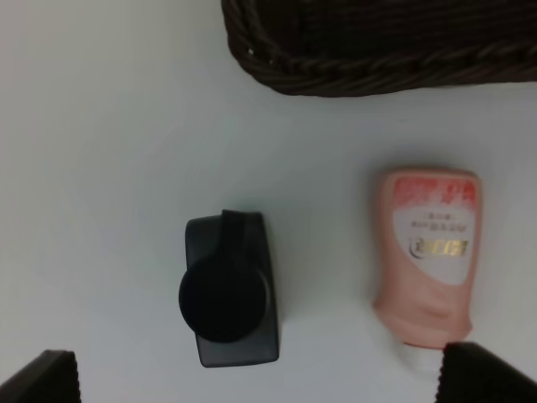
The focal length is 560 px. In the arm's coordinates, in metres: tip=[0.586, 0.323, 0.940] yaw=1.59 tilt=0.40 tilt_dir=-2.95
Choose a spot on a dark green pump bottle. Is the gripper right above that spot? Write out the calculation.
Dark green pump bottle: at (230, 292)
Where the gripper would land: (268, 310)
Gap right in the picture ≈ -0.013 m
Gap up in the picture ≈ 0.007 m
Picture right, in the arm's axes = (cos(yaw), sin(yaw)) = (cos(1.59), sin(1.59)) = (-0.019, 1.000)
Picture up, in the arm's axes = (-sin(yaw), cos(yaw)) = (-1.000, -0.019)
Move = gap right · picture right + gap up · picture up = -0.013 · (-0.019, 1.000) + 0.007 · (-1.000, -0.019) = (-0.007, -0.013) m
New position = tip + move = (0.586, 0.323) + (-0.007, -0.013) = (0.579, 0.310) m
Length of the move = √((-0.007)² + (-0.013)²) = 0.015 m
Lined up (within 0.02 m)? 0.015 < 0.02, so yes
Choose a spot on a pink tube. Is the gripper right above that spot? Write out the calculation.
Pink tube: at (427, 252)
Where the gripper would land: (268, 310)
Gap right in the picture ≈ 0.080 m
Gap up in the picture ≈ 0.014 m
Picture right, in the arm's axes = (cos(yaw), sin(yaw)) = (cos(1.59), sin(1.59)) = (-0.019, 1.000)
Picture up, in the arm's axes = (-sin(yaw), cos(yaw)) = (-1.000, -0.019)
Move = gap right · picture right + gap up · picture up = 0.080 · (-0.019, 1.000) + 0.014 · (-1.000, -0.019) = (-0.016, 0.080) m
New position = tip + move = (0.586, 0.323) + (-0.016, 0.080) = (0.570, 0.403) m
Length of the move = √((-0.016)² + 0.080²) = 0.082 m
Lined up (within 0.02 m)? 0.082 ≥ 0.02, so no
